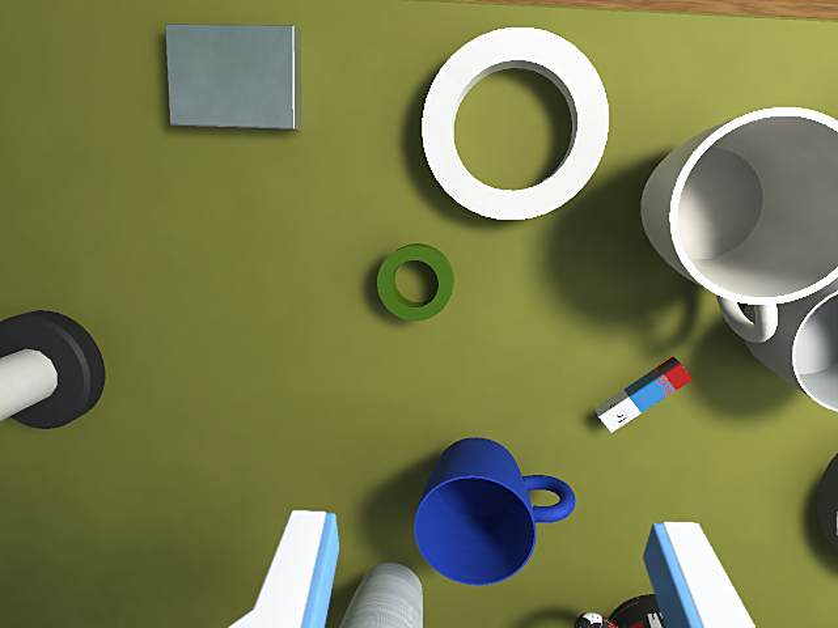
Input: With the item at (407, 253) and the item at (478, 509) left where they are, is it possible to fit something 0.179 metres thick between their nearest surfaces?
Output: nope
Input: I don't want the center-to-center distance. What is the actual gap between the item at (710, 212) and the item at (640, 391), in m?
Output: 0.040 metres
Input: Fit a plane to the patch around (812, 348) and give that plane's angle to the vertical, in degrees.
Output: 90°
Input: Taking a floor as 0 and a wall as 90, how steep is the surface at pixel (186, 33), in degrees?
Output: 0°
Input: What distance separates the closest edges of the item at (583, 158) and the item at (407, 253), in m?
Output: 0.035 metres
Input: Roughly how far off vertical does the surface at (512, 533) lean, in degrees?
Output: 6°
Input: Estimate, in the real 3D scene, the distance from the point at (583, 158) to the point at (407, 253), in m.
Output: 0.123 metres
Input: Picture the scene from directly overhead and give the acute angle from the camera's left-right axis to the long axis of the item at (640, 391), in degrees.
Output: 39°
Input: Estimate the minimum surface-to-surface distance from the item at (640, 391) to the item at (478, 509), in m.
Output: 0.045 metres
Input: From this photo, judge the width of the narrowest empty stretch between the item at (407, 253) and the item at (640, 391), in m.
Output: 0.128 metres
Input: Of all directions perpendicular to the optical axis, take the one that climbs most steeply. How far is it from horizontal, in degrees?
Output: 14°
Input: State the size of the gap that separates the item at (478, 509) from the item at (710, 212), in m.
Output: 0.141 metres
